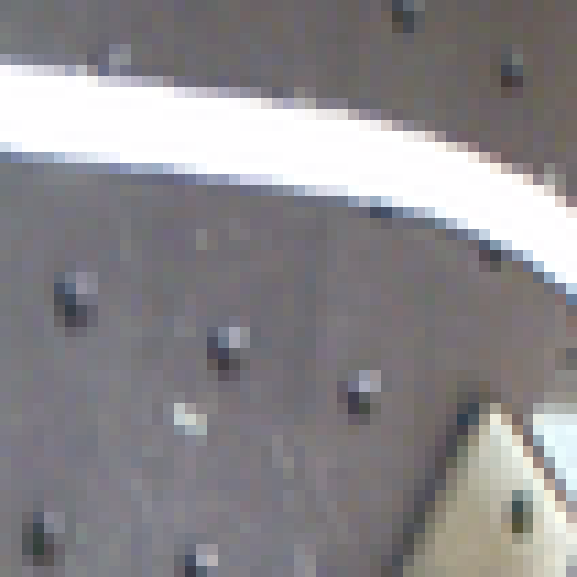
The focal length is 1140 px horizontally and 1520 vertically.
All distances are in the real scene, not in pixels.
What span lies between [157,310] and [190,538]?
2.5cm

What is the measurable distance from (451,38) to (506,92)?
0.046ft

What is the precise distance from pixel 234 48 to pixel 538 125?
0.06 metres

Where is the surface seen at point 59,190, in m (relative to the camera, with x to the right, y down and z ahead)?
(-0.031, -0.010, 0.152)

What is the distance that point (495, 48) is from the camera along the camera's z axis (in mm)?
197

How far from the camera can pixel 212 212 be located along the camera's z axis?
0.17m

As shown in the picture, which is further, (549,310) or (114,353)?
(549,310)

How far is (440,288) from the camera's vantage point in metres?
0.19

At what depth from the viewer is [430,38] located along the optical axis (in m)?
0.19

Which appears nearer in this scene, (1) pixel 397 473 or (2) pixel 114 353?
(2) pixel 114 353

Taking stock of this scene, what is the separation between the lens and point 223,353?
166mm

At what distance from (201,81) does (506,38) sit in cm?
6.3

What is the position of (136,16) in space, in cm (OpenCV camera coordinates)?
(-2.2, -2.9, 15.9)

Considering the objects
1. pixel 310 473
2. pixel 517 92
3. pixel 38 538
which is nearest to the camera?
pixel 38 538

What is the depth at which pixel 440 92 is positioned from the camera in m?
0.19

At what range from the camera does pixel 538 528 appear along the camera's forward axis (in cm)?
19.3

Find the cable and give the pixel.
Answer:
(157,136)

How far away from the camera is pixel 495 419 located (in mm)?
188
